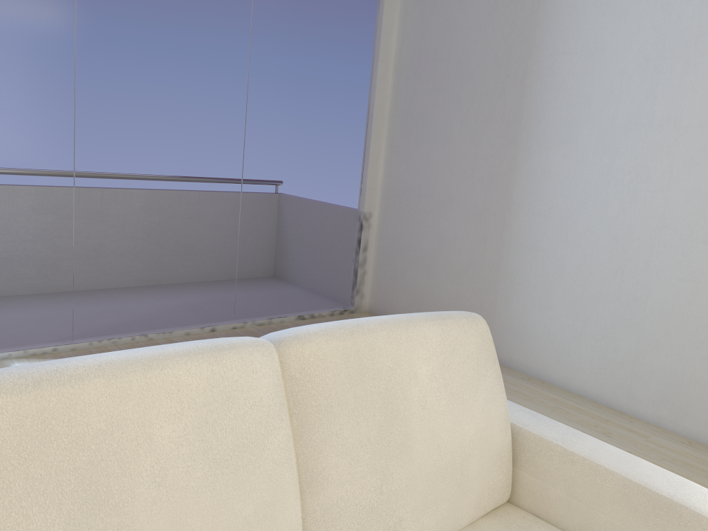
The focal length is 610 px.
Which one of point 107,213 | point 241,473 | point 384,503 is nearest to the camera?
point 241,473

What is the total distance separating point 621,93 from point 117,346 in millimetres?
3043

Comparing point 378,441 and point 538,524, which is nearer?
point 378,441

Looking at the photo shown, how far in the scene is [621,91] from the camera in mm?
3145

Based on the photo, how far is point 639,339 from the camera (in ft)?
10.3

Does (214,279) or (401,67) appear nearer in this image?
(214,279)

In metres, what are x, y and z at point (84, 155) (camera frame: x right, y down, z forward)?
(-1.41, -0.58, 3.21)

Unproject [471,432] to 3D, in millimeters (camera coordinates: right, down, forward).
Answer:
(276, 391, 1435)

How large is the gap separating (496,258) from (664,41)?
1.46 m

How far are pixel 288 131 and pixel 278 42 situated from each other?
54cm

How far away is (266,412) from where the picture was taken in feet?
3.66

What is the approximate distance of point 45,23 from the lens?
297cm

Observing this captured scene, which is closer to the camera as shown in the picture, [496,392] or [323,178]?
[496,392]

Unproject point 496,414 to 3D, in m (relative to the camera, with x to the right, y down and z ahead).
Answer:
(0.35, 0.37, 1.51)

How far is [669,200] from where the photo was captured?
9.81ft

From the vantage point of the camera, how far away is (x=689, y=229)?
293cm

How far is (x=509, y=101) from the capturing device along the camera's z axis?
366 cm

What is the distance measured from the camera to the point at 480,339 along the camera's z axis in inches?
60.5

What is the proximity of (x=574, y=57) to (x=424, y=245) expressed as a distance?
1.52 metres

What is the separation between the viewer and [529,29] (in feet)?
11.6

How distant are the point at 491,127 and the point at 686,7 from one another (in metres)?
1.19

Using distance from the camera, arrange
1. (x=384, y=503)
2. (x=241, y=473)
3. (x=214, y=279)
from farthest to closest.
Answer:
(x=214, y=279), (x=384, y=503), (x=241, y=473)

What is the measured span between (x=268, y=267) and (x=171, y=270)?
2.23 feet
